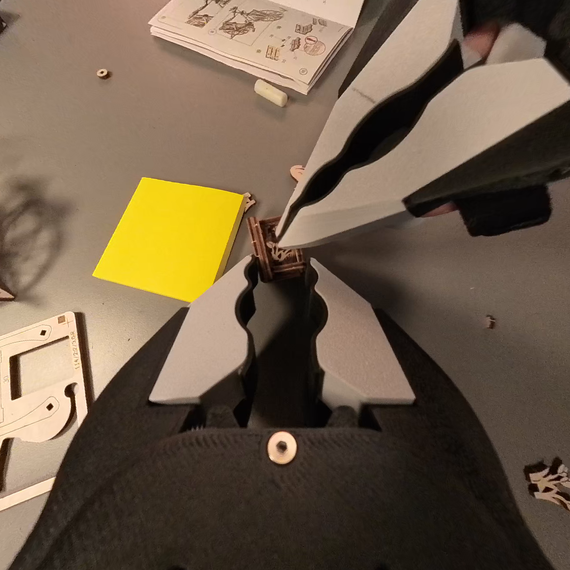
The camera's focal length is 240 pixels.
Tell me how far into the scene the small pale stick near (270, 93) sits, measured from the camera. Reply in plain English.
Estimated at 189 mm.
Tell me how far into the scene the grey bench near (92, 129) sits, measured from the camera. Reply in plain English.
Estimated at 193 mm.
Tell me how far into the scene the small brown wooden box near (279, 257) sits, measured from the camera. Reply in plain English.
Estimated at 135 mm.
Tell me how far into the scene the open instruction booklet near (256, 40) sits, measured from the camera. Reply in plain English.
Estimated at 203 mm.
